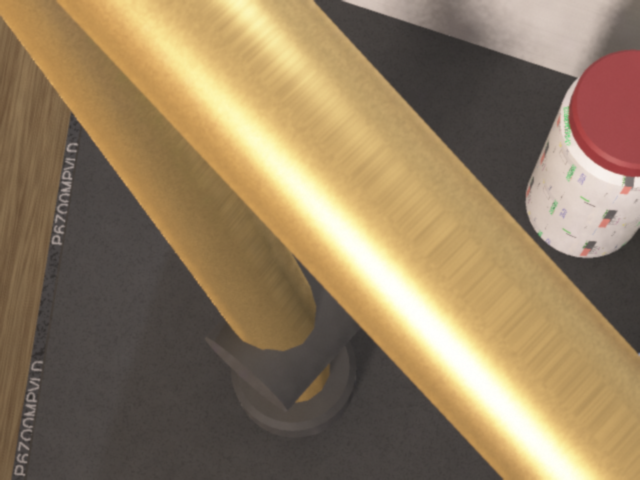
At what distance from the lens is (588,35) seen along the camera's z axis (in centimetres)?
71.6

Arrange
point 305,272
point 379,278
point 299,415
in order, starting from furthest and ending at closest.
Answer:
point 299,415 → point 305,272 → point 379,278

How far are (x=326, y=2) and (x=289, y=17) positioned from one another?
1.808ft

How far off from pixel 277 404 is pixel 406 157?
1.166ft

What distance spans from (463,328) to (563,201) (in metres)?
0.427

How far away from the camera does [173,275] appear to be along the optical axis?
0.733 metres

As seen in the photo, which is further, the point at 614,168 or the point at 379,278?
the point at 614,168

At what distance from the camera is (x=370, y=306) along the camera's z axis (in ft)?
0.840

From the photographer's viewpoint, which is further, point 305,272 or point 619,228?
point 619,228

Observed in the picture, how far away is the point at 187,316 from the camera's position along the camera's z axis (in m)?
0.724

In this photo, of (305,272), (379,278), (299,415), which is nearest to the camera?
(379,278)

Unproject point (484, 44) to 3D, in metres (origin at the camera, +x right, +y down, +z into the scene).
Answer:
(0.109, -0.130, 0.774)

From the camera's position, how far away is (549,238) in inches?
28.32

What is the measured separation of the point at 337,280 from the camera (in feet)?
0.845

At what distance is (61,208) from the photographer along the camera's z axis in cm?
151.3

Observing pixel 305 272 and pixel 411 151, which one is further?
pixel 305 272

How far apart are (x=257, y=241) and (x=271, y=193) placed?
0.236 meters

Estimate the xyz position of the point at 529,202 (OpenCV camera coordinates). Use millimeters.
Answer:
(130, -23, 724)

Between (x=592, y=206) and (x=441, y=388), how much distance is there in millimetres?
408

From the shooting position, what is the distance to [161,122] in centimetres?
40.3

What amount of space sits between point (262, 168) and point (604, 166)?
0.383m

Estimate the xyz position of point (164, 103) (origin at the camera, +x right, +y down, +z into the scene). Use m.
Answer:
(-0.034, -0.030, 0.258)

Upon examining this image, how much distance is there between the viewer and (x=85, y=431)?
0.704 m
